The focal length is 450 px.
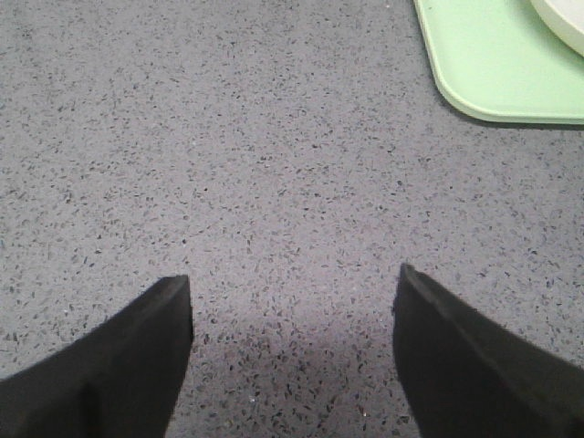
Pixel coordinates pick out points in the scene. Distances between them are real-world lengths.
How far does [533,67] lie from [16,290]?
33.8 cm

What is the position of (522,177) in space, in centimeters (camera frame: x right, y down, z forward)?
(13.4, -1.2, 26.3)

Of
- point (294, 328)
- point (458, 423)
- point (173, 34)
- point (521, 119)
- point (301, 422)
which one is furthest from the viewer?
point (173, 34)

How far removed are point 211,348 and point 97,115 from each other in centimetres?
15.3

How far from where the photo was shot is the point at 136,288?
210 mm

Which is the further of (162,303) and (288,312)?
(288,312)

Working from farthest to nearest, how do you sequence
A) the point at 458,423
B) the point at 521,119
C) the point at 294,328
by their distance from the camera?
1. the point at 521,119
2. the point at 294,328
3. the point at 458,423

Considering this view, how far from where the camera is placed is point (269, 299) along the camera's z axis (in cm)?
21.2

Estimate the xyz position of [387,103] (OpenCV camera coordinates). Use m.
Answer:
(0.060, -0.061, 0.286)

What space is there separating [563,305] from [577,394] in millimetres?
183

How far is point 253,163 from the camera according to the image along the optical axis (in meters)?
0.253

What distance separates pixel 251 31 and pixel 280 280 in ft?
0.607

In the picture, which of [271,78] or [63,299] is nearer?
[63,299]

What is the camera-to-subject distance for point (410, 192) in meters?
0.251

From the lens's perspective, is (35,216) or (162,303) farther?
(35,216)

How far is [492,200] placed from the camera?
25.2 cm

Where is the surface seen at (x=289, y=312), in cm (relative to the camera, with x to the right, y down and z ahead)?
(-0.1, 5.3, 20.9)

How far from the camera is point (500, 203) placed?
252 millimetres

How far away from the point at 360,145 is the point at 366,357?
0.122 m

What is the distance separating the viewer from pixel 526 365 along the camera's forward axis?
0.243ft

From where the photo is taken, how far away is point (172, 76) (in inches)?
11.21

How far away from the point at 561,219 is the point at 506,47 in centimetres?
13.9

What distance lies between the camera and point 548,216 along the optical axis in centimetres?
24.9
